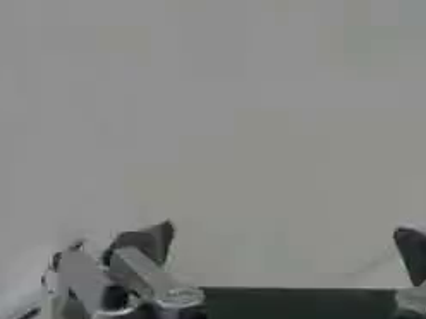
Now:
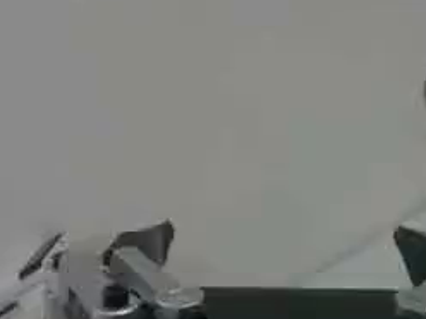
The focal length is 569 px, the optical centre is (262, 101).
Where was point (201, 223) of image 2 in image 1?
[185, 72]
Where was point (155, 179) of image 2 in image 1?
[142, 28]
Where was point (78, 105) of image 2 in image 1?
out of view
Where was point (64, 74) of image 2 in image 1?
out of view
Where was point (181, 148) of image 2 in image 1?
out of view
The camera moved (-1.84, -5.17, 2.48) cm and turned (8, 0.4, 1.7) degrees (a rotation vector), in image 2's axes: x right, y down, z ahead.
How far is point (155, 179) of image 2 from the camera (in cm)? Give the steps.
Same point in image 1: (142, 28)
Lens distortion: small
Without the rotation = (142, 28) rotated by (-8, -0.4, -1.7) degrees = (138, 111)
Shift in y = 111 − 179 = -68 px
Pixels from centre = 111 − 101 = 10 px
Depth = (focal length × move down − pixels from centre × move ahead) ÷ shift = (569 × (-5.17) − 10 × 2.48) ÷ (-68) = (-2941.73 − 24.8) ÷ (-68) = -2966.53 ÷ (-68) = 43.6 cm
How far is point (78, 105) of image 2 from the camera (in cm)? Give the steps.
Same point in image 1: out of view, so can't triangulate
Estimated depth ≈ 42.8 cm
